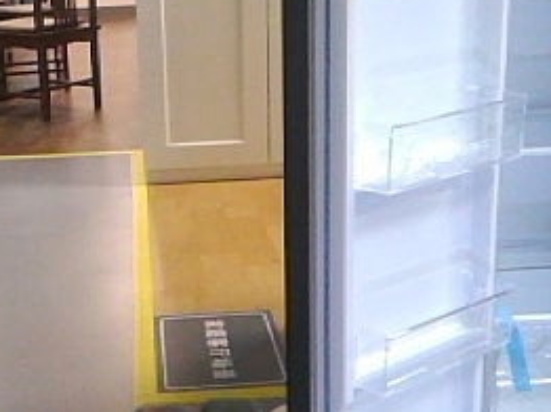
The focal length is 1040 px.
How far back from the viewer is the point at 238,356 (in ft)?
7.844

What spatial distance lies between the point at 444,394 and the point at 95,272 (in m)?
1.621

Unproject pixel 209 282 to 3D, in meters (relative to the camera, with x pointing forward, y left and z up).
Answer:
(2.865, 0.183, -0.213)

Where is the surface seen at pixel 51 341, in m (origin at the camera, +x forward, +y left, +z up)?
(2.475, 0.542, -0.329)

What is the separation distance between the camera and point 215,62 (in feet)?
13.458

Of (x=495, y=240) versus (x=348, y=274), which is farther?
(x=495, y=240)

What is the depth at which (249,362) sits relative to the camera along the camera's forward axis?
2364 mm

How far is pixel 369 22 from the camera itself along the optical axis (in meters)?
1.262

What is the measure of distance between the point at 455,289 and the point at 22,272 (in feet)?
5.830

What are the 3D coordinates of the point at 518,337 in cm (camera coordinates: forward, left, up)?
(170.7, -38.8, -21.2)

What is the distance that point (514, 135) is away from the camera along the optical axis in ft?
4.796

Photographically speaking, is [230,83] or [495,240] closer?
[495,240]

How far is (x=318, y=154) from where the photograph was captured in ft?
4.117

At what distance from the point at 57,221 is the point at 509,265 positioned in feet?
6.061

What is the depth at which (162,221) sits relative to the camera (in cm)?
343.6

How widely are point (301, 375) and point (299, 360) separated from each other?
0.020m

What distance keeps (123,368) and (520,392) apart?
0.944 metres

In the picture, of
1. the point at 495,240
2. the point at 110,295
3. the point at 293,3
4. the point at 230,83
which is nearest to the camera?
the point at 293,3

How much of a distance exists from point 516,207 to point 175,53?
2268 mm

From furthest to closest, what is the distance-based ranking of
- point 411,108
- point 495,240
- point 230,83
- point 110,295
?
point 230,83
point 110,295
point 495,240
point 411,108

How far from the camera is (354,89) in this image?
123.6cm

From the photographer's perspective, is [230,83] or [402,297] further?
[230,83]

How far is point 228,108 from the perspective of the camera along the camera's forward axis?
415.8cm
